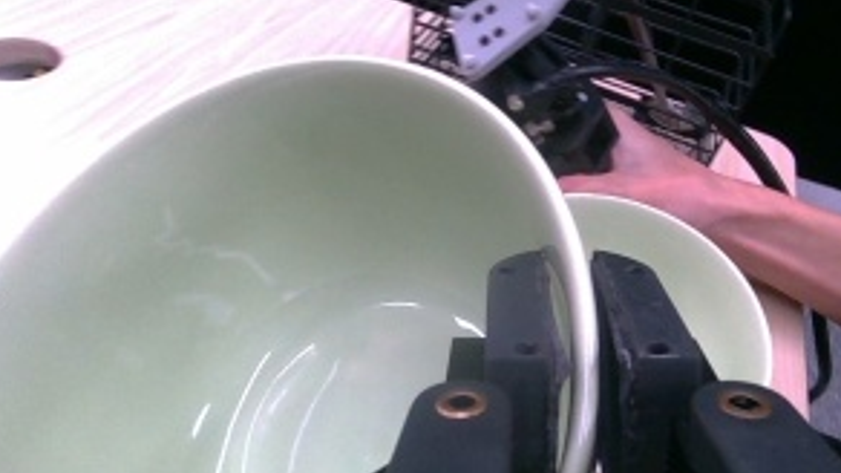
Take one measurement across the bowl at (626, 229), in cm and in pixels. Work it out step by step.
Physical size ≈ 10.1 cm
Opposite edges: (591, 194), (770, 361)
Apparent size = √((770 - 591)² + (361 - 194)²) = 245 px
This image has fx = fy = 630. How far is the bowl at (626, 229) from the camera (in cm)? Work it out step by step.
Distance = focal length × physical size / apparent size = 630 × 10.1 / 245 = 26.0 cm
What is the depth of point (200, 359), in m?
0.164
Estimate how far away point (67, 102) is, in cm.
36.9
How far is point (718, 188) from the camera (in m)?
0.345
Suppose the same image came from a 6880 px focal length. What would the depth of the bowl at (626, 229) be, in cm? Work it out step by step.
Distance = focal length × physical size / apparent size = 6880 × 10.1 / 245 = 283.6 cm
